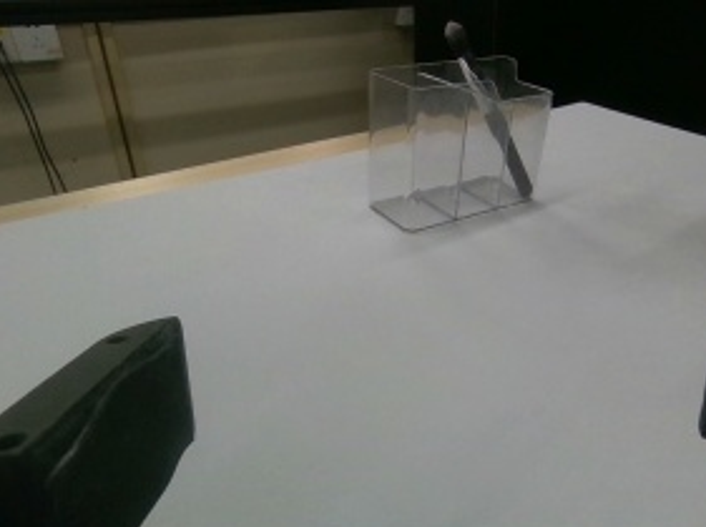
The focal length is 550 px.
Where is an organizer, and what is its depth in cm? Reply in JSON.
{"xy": [456, 129], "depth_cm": 36.4}
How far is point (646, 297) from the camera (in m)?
0.331
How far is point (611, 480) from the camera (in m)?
0.218
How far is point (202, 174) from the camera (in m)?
0.525
